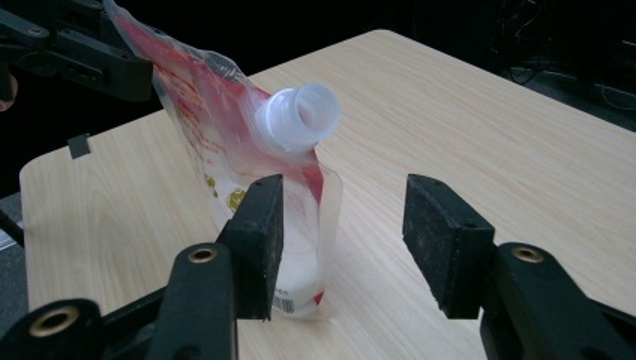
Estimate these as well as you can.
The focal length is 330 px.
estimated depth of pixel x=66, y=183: 0.360 m
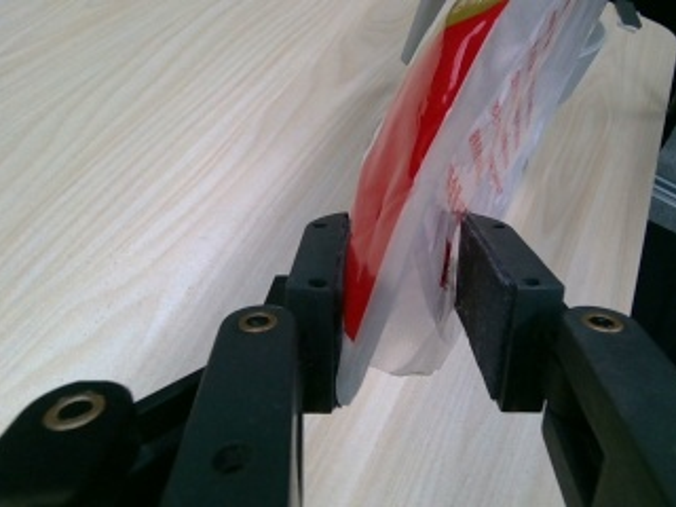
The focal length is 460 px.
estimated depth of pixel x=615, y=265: 0.283 m
